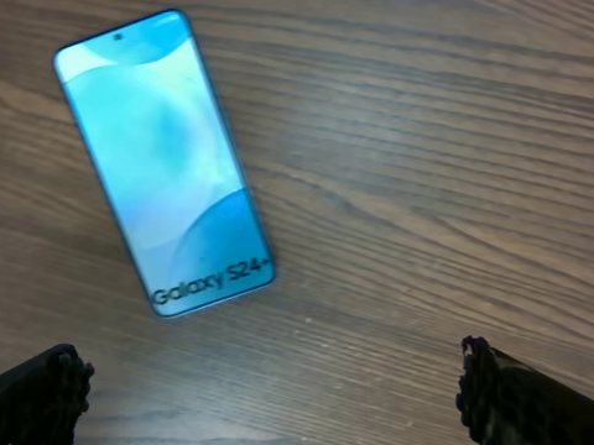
What's the grasp width for the phone near (131, 72) (centimeters)?
About 7.4 cm
What is the length of the phone near (131, 72) at its widest or tallest, whichever is longer (centimeters)?
About 15.6 cm
Depth estimate for the phone near (131, 72), please. Measure in centimeters.
About 21.0 cm
